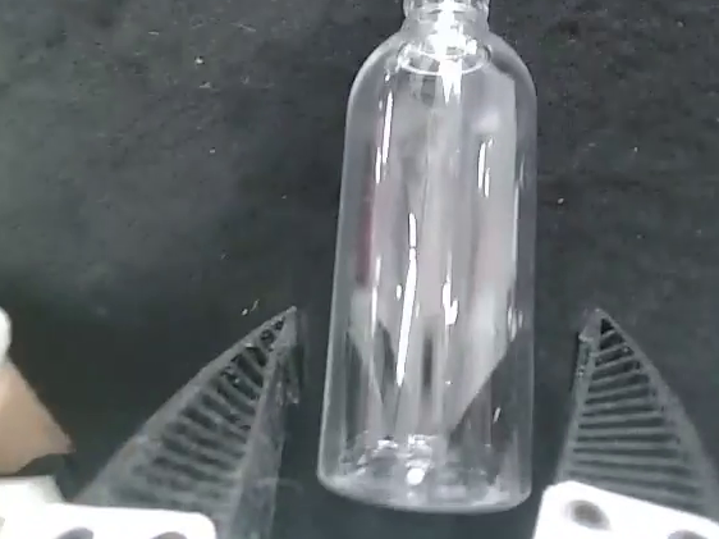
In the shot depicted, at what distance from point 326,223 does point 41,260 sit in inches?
3.03

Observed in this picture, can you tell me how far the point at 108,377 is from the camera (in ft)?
0.50

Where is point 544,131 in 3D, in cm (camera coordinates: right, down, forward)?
(4.7, -3.5, 14.8)

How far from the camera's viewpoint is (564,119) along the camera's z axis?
0.15 m

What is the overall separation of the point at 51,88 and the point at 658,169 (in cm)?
16.2

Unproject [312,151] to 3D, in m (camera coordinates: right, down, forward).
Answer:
(-0.012, -0.031, 0.154)

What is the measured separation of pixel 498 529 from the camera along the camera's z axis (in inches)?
5.45

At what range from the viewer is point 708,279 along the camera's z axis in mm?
141

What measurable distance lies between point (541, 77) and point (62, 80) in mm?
130

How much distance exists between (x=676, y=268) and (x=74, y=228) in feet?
0.51

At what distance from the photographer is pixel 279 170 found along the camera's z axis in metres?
0.15

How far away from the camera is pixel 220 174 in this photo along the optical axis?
0.512 ft

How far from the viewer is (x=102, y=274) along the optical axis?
15.5cm

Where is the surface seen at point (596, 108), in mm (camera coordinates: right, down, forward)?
(60, -41, 147)

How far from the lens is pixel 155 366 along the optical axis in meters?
0.15

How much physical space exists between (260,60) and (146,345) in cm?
8.2

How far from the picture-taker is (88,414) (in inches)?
5.96
